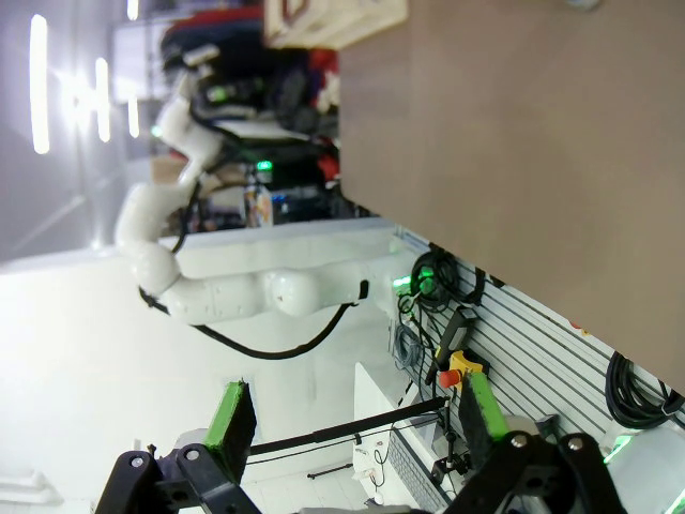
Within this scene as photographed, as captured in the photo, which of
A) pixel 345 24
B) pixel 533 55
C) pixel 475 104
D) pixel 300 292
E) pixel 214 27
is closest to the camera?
pixel 533 55

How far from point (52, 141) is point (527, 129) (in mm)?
1895

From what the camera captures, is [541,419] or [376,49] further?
[376,49]

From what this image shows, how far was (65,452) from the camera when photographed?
153.4cm

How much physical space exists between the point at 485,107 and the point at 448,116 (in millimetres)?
86

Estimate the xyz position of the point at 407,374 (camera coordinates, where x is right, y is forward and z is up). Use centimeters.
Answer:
(16.2, 103.6, -29.9)

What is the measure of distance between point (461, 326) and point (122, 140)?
1.594m

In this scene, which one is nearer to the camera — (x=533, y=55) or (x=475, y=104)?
(x=533, y=55)

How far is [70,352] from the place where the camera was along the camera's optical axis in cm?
141.4

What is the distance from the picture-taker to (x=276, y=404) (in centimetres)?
175.0

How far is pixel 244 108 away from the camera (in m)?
1.621

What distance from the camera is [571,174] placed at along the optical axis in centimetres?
38.2

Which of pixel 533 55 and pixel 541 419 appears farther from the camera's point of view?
pixel 541 419

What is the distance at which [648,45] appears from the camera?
24.8 centimetres

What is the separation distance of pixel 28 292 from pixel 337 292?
1.445 meters

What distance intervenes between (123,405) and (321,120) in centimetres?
157.8

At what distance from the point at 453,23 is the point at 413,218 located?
1.176ft

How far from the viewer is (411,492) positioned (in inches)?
33.78

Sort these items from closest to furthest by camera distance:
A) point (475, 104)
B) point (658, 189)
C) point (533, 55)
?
point (658, 189), point (533, 55), point (475, 104)

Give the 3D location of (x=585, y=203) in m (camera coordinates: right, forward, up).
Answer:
(0.261, 0.370, 0.068)

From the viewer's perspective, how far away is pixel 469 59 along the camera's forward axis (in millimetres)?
500

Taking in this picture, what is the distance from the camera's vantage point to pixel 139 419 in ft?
5.222

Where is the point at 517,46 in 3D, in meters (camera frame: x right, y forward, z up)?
(0.216, 0.411, 0.279)
